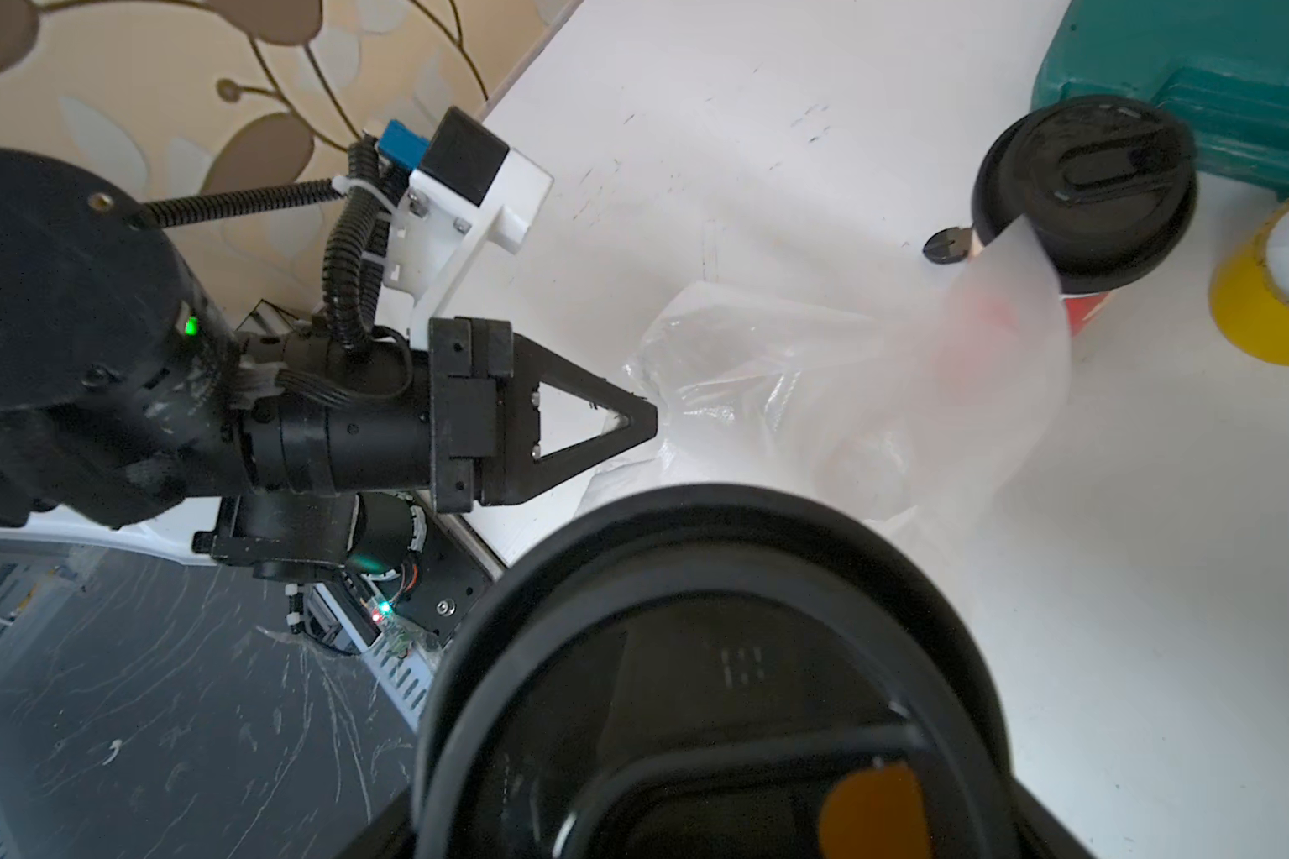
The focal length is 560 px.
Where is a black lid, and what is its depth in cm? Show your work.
Location: (1091, 169)
Edge pixels: (1002, 134), (1178, 239)
Size in pixels = √((1178 - 1002)² + (239 - 134)²) = 205 px
True size ≈ 8.5 cm
Depth = focal length × true size / size in pixels = 560 × 8.5 / 205 = 23.2 cm
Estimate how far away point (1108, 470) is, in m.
0.375
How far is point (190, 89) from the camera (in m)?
0.478
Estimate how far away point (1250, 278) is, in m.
0.343
